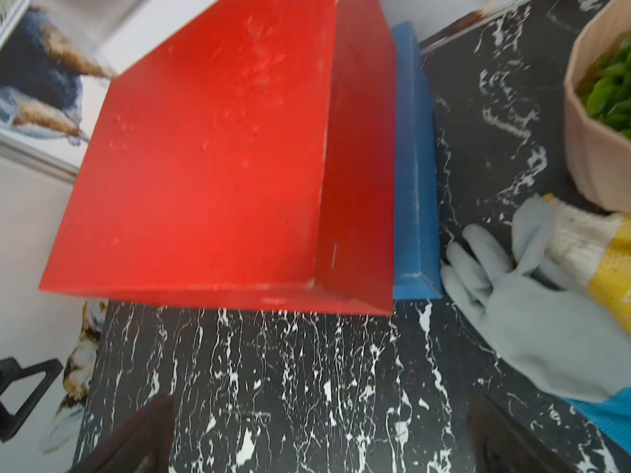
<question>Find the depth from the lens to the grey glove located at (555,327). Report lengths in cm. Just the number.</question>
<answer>23.4</answer>
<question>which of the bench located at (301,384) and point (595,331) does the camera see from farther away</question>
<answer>bench located at (301,384)</answer>
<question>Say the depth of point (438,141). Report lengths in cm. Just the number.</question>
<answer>37.6</answer>
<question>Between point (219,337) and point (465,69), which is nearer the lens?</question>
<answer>point (465,69)</answer>
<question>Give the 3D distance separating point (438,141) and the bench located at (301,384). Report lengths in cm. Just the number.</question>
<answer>33.7</answer>
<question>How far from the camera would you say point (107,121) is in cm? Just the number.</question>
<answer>33.8</answer>
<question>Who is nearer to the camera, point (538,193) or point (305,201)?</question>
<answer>point (305,201)</answer>
